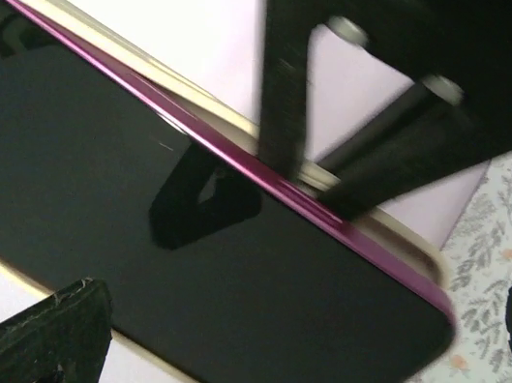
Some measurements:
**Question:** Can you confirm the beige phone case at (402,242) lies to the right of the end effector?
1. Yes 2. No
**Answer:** 1. Yes

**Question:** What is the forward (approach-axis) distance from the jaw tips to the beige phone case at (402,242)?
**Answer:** 2.0 cm

